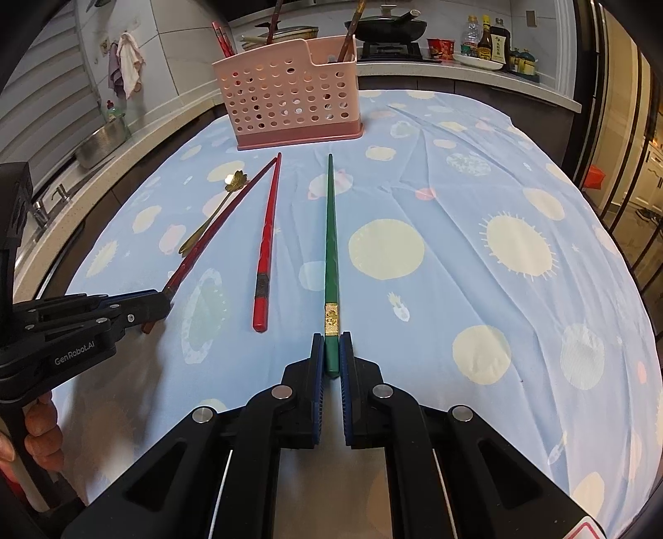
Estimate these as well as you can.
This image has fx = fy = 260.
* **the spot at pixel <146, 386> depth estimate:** 12.6 cm
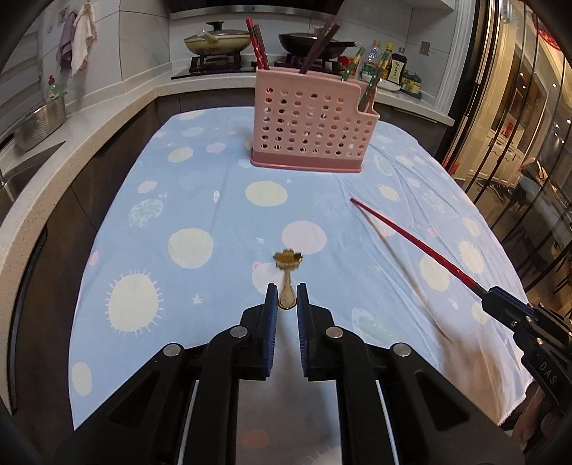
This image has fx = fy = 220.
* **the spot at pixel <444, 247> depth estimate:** 25.6 cm
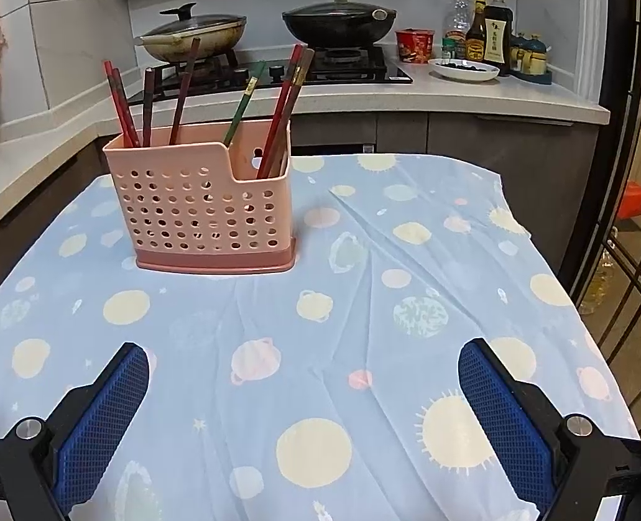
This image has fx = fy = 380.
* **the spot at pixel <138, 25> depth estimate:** 111.8 cm
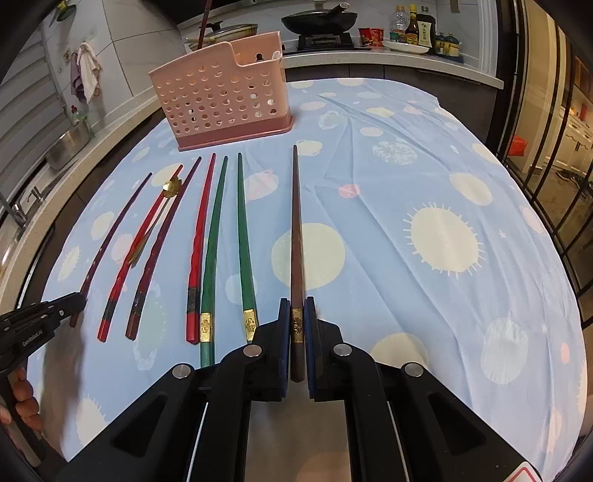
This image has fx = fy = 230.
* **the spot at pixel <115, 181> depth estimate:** 30.8 cm
